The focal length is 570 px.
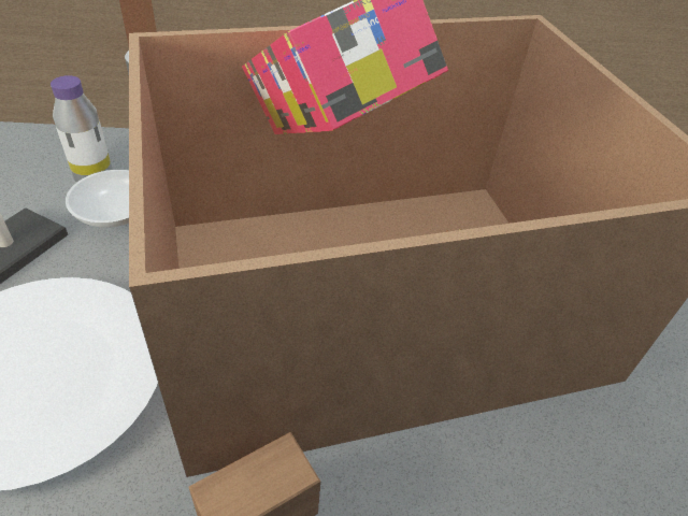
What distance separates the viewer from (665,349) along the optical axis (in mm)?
559

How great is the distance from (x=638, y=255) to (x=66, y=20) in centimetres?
265.4

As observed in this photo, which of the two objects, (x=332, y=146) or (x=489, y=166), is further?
(x=489, y=166)

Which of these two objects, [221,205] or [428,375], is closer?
[428,375]

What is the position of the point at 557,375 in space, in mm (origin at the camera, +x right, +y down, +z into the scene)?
(182, 101, 483)

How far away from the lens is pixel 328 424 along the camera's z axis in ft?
1.436

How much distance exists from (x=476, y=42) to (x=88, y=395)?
492mm

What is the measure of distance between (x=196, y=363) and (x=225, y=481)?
9.4 cm

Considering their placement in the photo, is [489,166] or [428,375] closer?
[428,375]

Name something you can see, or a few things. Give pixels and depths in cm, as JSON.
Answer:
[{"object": "bowl", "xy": [101, 199], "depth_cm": 65.8}, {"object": "bottle", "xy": [79, 129], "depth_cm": 62.9}, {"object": "box", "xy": [345, 65], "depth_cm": 36.2}]

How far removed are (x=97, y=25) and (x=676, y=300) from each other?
2.566 metres

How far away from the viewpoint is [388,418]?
458mm

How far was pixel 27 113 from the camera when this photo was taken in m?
1.892

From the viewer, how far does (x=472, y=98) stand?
61.8cm

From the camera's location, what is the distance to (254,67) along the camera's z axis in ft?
1.530

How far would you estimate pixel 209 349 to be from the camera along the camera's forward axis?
1.102 feet

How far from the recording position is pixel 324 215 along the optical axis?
26.20 inches

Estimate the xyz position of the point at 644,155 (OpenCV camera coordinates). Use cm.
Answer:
(24.4, -8.3, 45.8)
